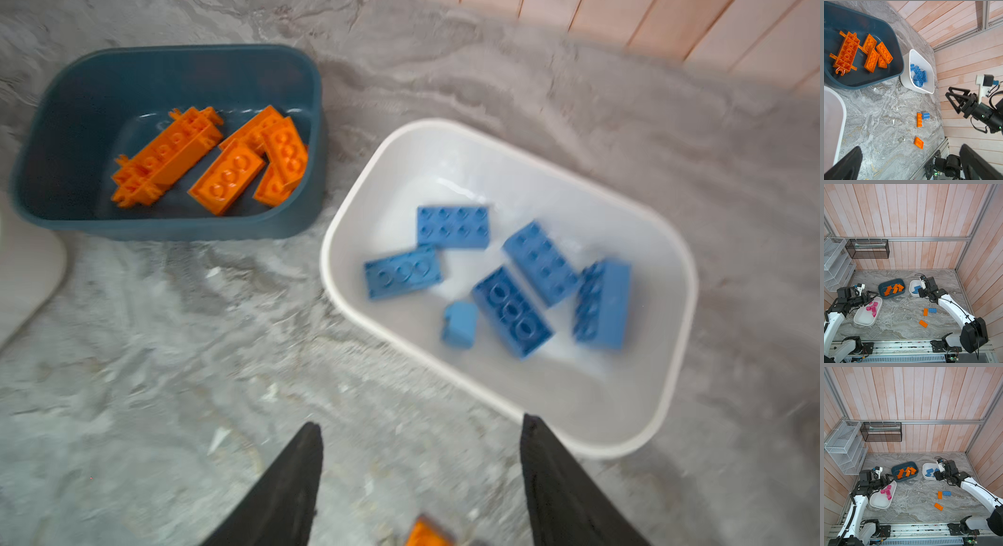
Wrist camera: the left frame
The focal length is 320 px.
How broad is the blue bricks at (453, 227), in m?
around 0.035 m
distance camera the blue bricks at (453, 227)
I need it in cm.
around 27.4 cm
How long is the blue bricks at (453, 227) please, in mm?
around 62 mm
